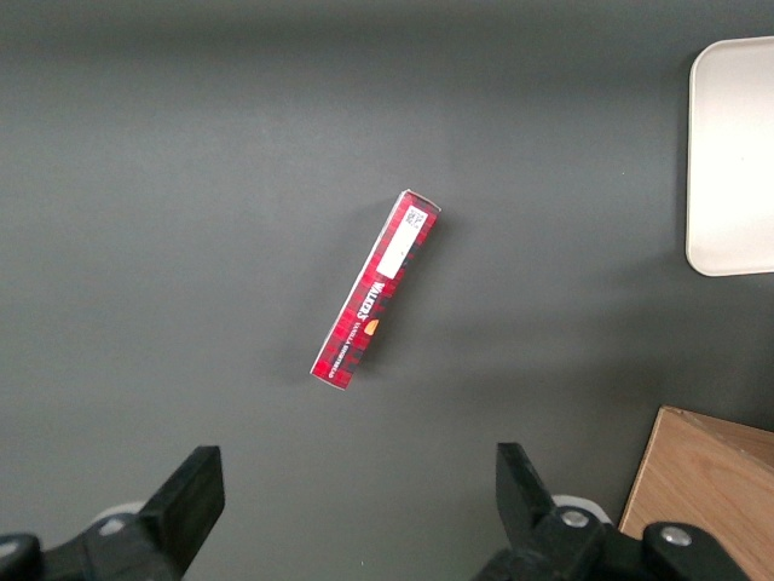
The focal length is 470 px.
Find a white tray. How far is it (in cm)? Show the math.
Location: (729, 241)
Opposite edges: (729, 40), (729, 274)
Size in pixels = 274 - 40 = 234 px
Actual size ≈ 26.4 cm
Depth = focal length · actual size / size in pixels = 470 · 26.4 / 234 = 53.0 cm
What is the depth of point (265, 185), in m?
0.542
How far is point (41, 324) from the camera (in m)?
0.564
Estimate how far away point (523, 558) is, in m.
0.085
